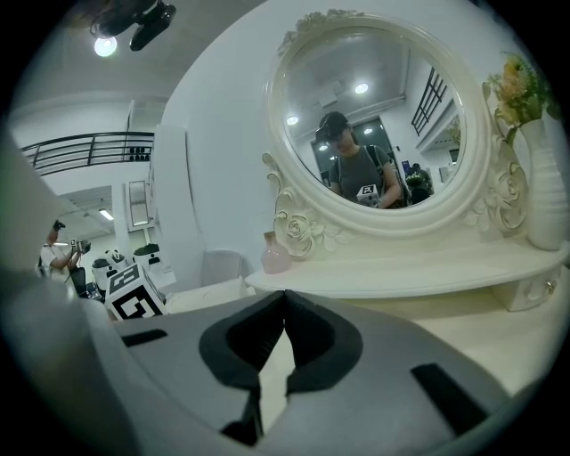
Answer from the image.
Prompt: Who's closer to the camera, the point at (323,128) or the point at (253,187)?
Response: The point at (323,128).

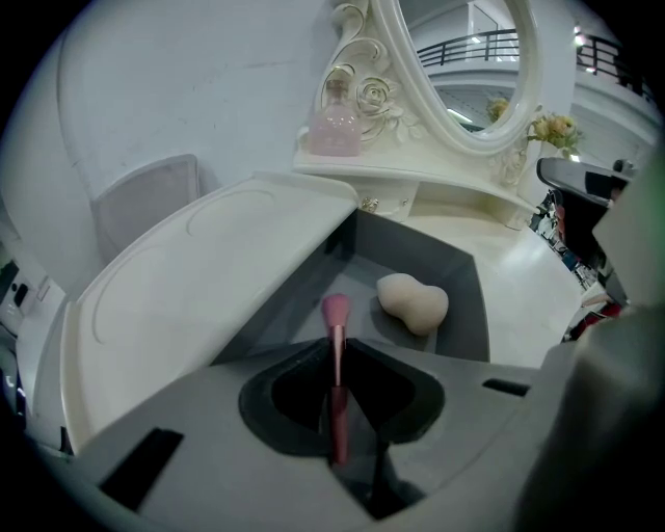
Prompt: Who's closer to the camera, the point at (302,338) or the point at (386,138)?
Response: The point at (302,338).

